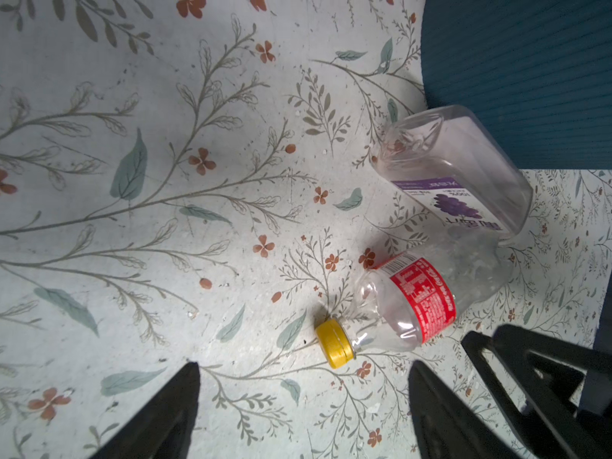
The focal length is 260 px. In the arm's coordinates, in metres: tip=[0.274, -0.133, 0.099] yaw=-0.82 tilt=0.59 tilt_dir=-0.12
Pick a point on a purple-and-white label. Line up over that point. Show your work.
Purple-and-white label: pixel (449, 199)
Going straight down, the gripper lands at: (238, 299)
Gap right in the picture ≈ 0.155 m
Gap up in the picture ≈ 0.062 m
Picture right, in the arm's axes = (cos(yaw), sin(yaw)) = (cos(-0.82), sin(-0.82)) = (0.682, -0.731)
Picture up, in the arm's axes = (-sin(yaw), cos(yaw)) = (0.731, 0.682)
Move = gap right × picture right + gap up × picture up = 0.155 × (0.682, -0.731) + 0.062 × (0.731, 0.682) = (0.151, -0.071) m
Goal = tip + move = (0.274, -0.133) + (0.151, -0.071) = (0.425, -0.204) m
Length of the move = √(0.151² + (-0.071)²) = 0.167 m
Lined up before the move (within 0.02 m)? 0.167 ≥ 0.02, so no
